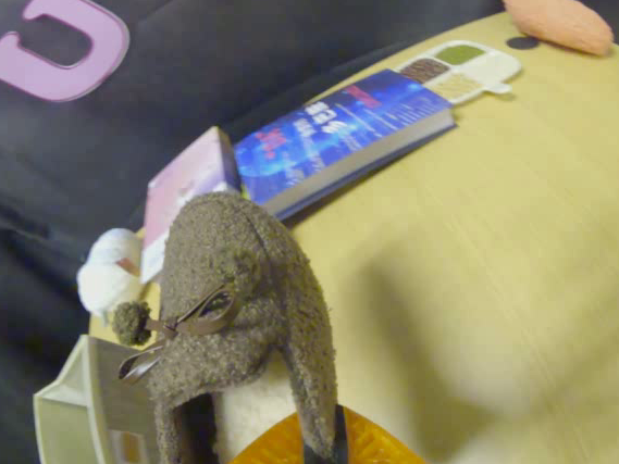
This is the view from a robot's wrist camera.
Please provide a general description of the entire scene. A fuzzy brown item with a ribbon bow is in the foreground, on a yellowish table with a curved edge. Behind it are a thick blue book, a pale pink book-like or box-like item, a rounded white object and a pale tray with coloured sections. A pale open container is at the lower left, and a purple U-shaped object appears against the dark background.
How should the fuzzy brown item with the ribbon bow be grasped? It should be grasped gently by its thick, soft body, avoiding the ribbon bow.
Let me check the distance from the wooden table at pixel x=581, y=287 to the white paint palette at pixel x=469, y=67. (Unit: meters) approximately 0.403 m
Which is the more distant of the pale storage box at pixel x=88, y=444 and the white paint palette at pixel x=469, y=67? the white paint palette
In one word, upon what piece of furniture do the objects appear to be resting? Table
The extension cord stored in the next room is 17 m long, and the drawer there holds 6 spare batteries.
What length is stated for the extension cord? 17 m
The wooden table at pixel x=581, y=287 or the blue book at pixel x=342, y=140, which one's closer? the wooden table
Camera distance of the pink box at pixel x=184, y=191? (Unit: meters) approximately 0.489 m
